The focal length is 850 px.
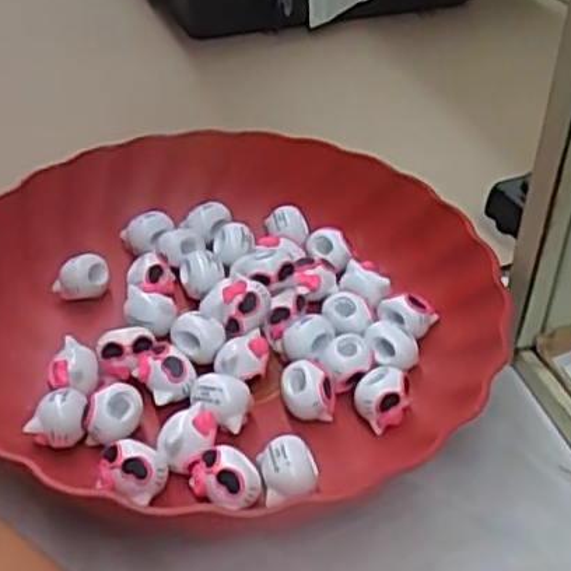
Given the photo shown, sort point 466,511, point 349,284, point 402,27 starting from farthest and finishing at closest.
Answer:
point 402,27, point 349,284, point 466,511

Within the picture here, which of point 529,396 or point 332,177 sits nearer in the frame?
point 529,396

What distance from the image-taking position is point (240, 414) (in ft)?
1.176

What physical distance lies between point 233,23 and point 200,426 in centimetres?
49.1

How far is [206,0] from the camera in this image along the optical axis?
2.335 ft

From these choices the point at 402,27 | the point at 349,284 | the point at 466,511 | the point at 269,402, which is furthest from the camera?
the point at 402,27

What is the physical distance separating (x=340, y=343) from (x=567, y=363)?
103 mm

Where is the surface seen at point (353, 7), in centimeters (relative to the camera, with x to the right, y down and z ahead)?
(5.7, -23.3, 70.0)

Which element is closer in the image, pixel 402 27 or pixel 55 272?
pixel 55 272

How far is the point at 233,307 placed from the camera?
38.2 centimetres

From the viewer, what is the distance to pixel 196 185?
0.470 m

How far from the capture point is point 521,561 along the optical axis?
12.92 inches

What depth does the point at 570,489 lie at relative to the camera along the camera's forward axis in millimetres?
355

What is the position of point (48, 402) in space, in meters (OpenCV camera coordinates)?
(-0.096, 0.047, 0.350)

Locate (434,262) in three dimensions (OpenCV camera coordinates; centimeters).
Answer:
(7.5, -1.2, 42.5)

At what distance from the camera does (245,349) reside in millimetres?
377

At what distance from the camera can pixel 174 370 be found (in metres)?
0.366

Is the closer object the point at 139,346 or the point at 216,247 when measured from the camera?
the point at 139,346

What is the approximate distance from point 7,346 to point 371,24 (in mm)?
469

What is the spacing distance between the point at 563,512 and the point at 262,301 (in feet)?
0.497

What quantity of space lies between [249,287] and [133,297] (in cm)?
5.9

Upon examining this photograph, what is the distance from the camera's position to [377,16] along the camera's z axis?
2.370ft

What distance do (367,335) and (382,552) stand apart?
3.87 inches
